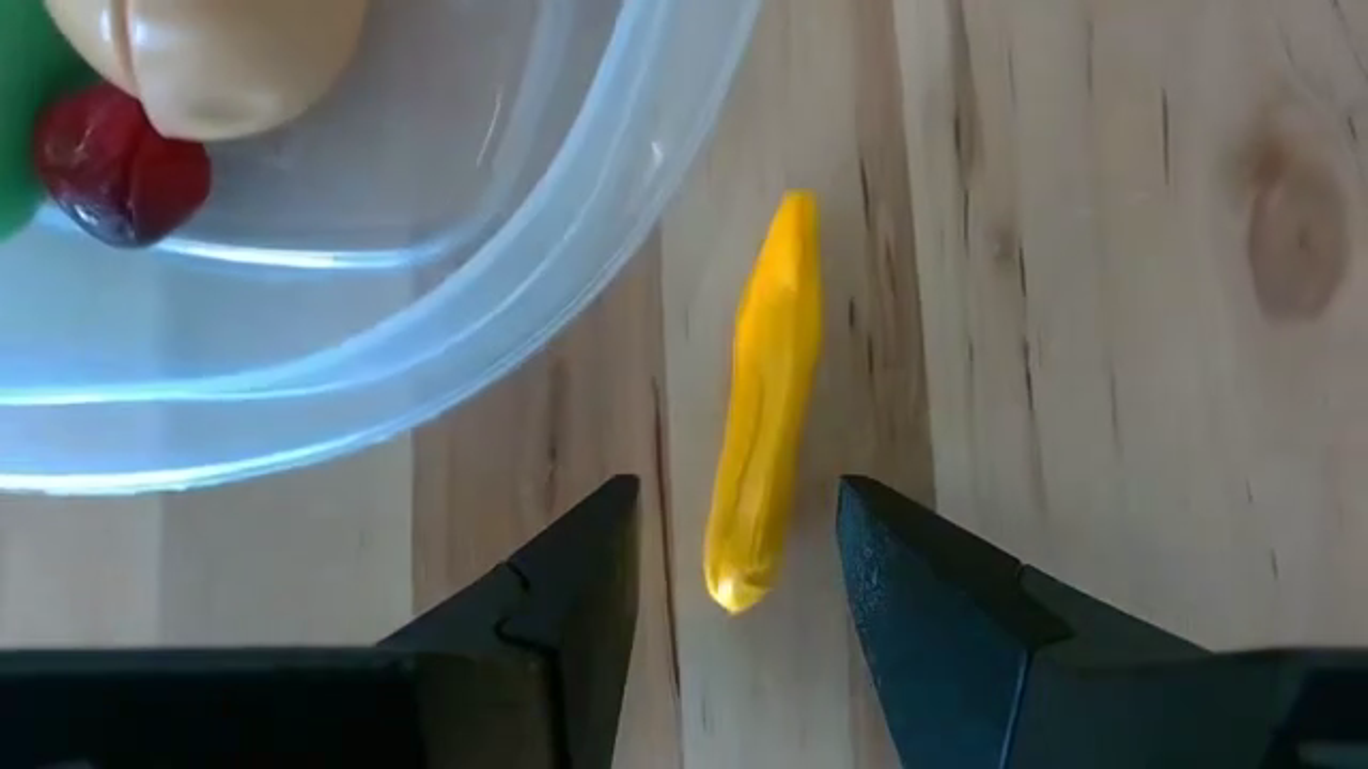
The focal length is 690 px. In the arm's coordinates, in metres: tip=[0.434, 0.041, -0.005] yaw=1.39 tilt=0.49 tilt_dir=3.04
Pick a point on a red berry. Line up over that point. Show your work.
Red berry: at (125, 178)
Where the gripper would land: (753, 511)
Gap right in the image ≈ -0.090 m
Gap up in the image ≈ 0.049 m
Image right, in the arm's axes = (cos(yaw), sin(yaw)) = (cos(1.39), sin(1.39)) = (0.180, 0.984)
Image up, in the arm's axes = (-sin(yaw), cos(yaw)) = (-0.984, 0.180)
Move = gap right × image right + gap up × image up = -0.090 × (0.180, 0.984) + 0.049 × (-0.984, 0.180) = (-0.064, -0.080) m
Target = tip + move = (0.434, 0.041) + (-0.064, -0.080) = (0.370, -0.039) m
Length of the move = √((-0.064)² + (-0.080)²) = 0.102 m
Lined up to begin with (within 0.02 m)? 0.102 ≥ 0.02, so no
